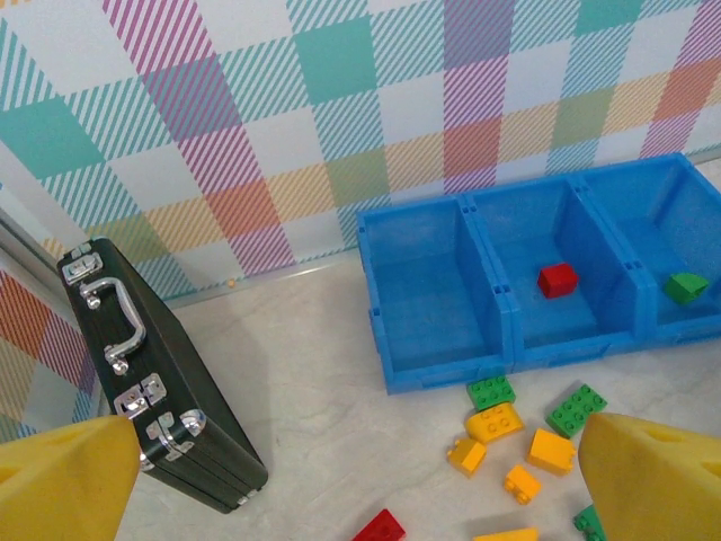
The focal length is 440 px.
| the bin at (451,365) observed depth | 52 centimetres. |
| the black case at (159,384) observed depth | 38 centimetres. |
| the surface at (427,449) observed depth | 52 centimetres. |
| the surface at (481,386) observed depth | 54 centimetres. |
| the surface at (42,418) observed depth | 57 centimetres. |
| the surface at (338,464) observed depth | 52 centimetres. |
